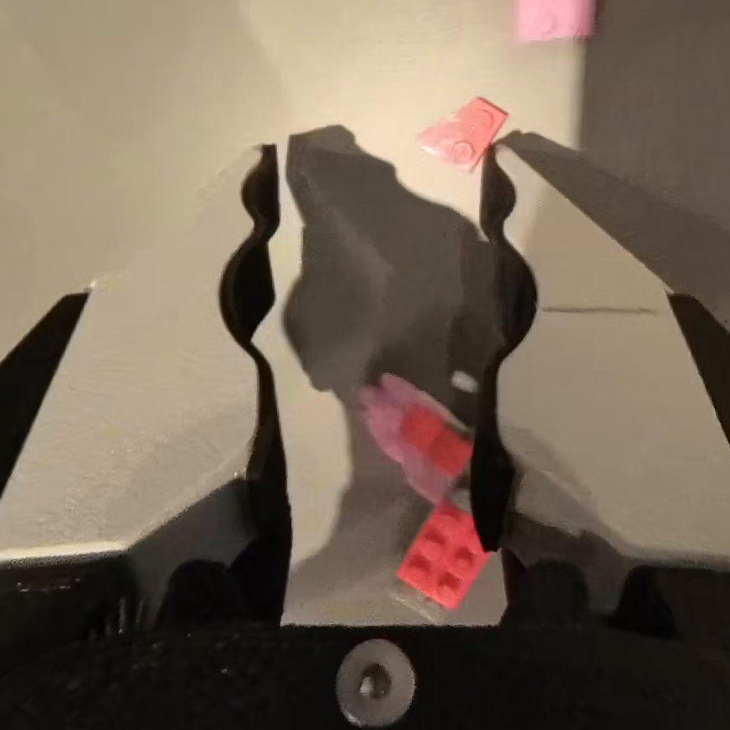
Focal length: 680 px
<question>In this picture, how far from the camera is the small red plate at 462,131?</question>
<answer>146 mm</answer>
<question>Which is at less depth: the spot at pixel 289,361 or the spot at pixel 516,223?</question>
<answer>The spot at pixel 516,223</answer>
<question>Which of the two, the spot at pixel 634,487 or the spot at pixel 191,109, is further from the camera?</question>
<answer>The spot at pixel 191,109</answer>
<question>What's the camera depth reading for the spot at pixel 679,539?</question>
<answer>68 mm</answer>
